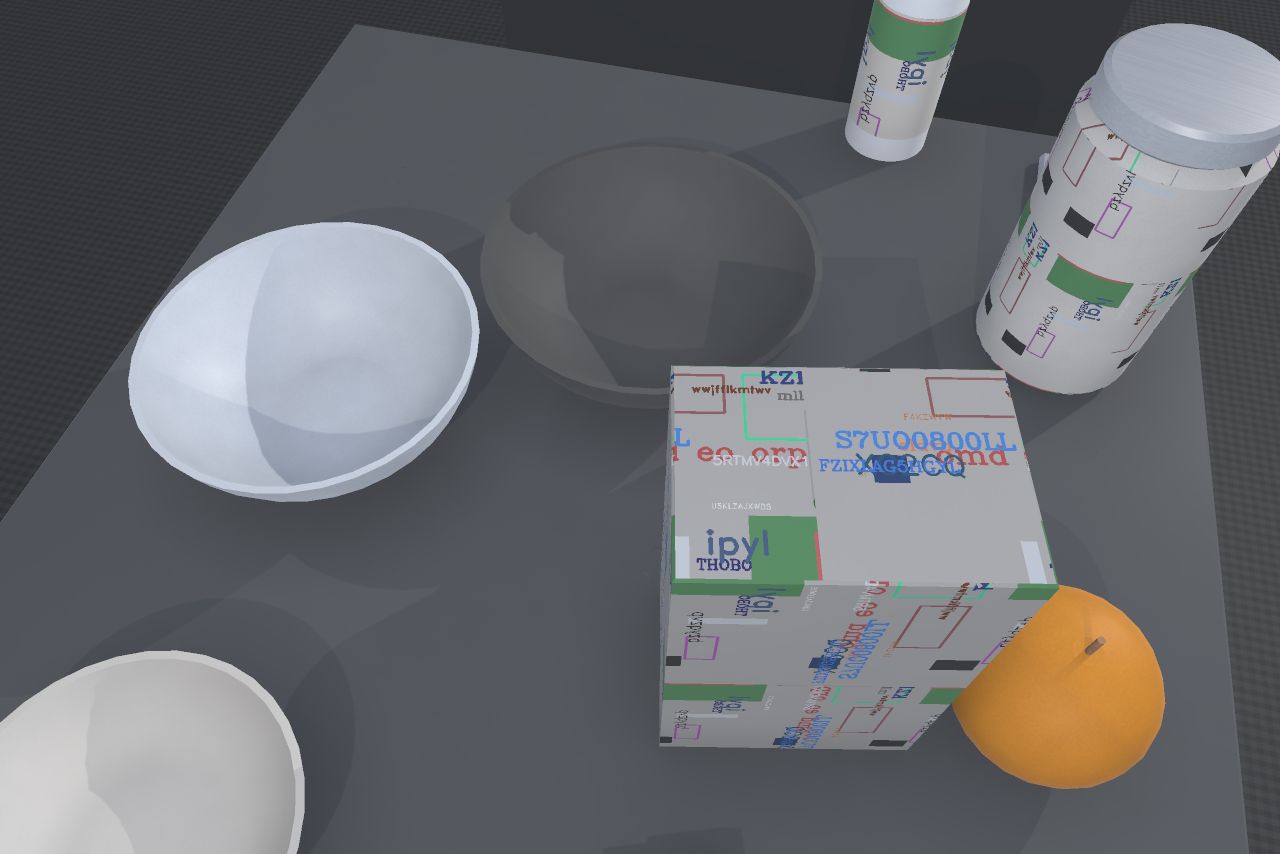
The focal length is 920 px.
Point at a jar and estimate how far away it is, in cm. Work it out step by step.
Position in the image: (1131, 203)
Edge pixels: (1050, 152), (1205, 259)
Size in pixels = √((1205 − 1050)² + (259 − 152)²) = 188 px
Actual size ≈ 7.2 cm
Distance = focal length × actual size ÷ size in pixels = 920 × 7.2 ÷ 188 = 35.2 cm
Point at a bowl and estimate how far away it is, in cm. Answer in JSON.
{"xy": [305, 361], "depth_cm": 43.5}
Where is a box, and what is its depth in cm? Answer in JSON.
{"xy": [839, 552], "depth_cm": 22.2}
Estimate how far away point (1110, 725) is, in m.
0.290
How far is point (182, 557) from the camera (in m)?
0.385
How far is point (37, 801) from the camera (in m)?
0.323
